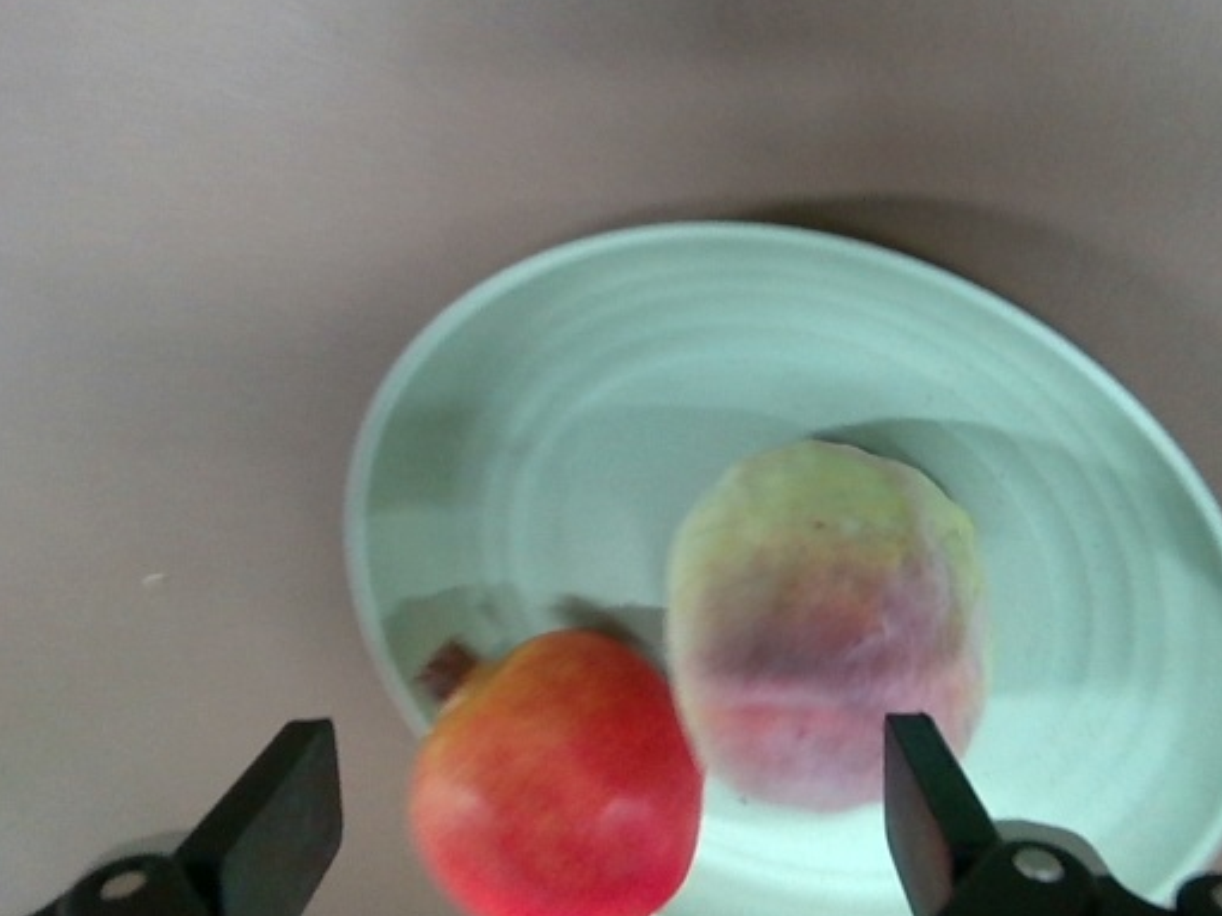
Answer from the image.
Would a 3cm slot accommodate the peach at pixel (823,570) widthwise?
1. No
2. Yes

1

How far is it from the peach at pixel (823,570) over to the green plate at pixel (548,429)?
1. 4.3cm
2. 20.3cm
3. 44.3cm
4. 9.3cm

4

